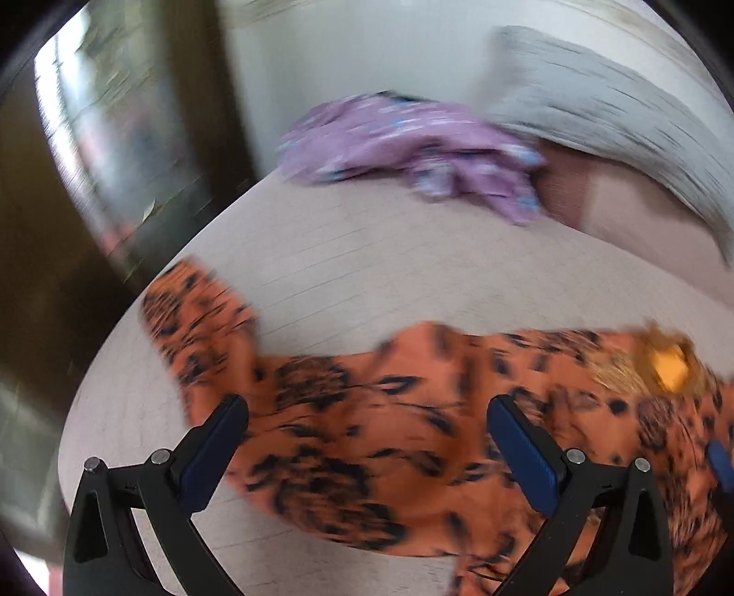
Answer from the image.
Checking: how far is the point at (258,249) from my camera right now? Tell me briefly.

342 millimeters, roughly.

What distance is the point at (256,85) from the camera at? Tell me briefly.

Around 663 millimeters.

I'm checking: the point at (453,453) further than 71 millimeters from the camera?

Yes.

What's the z-distance of the point at (400,398) from the camera? Tell me briefly.

170 millimeters, roughly.

Is it the case that the point at (308,118) lies farther from the camera than the point at (524,451)?

Yes.

camera to the point at (450,87) distance pls
Tell me briefly.

Looks like 525 millimeters.

